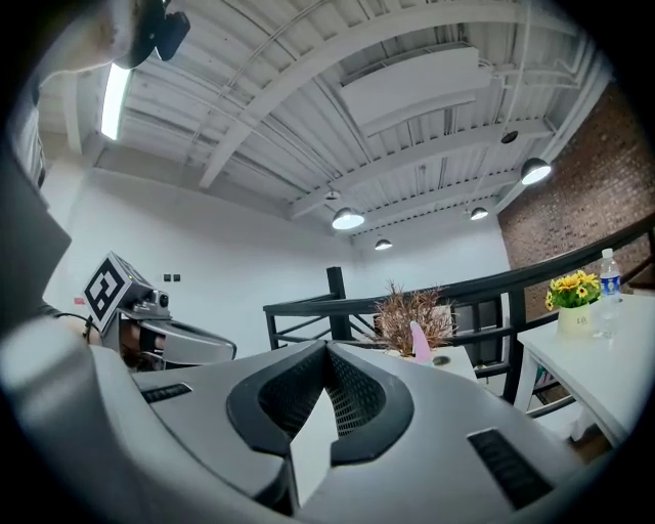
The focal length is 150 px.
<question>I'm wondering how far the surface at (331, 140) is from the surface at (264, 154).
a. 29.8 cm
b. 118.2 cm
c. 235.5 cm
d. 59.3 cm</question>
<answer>b</answer>
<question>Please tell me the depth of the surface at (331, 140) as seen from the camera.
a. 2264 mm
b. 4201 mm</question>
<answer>a</answer>
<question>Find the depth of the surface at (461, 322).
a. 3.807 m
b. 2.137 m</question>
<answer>a</answer>
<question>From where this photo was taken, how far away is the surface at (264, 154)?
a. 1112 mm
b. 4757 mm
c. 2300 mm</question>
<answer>c</answer>
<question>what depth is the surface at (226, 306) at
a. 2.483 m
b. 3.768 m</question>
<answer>a</answer>
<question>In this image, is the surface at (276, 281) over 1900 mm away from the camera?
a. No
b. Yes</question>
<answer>b</answer>
